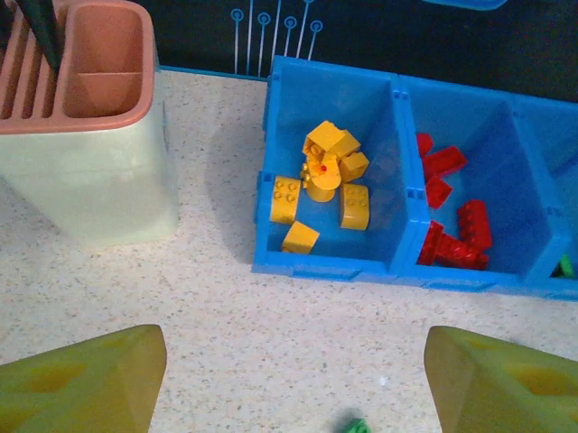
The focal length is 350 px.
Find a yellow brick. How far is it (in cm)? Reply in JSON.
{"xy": [285, 189], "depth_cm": 43.1}
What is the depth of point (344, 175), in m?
0.457
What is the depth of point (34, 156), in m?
0.235
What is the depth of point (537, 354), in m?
0.072
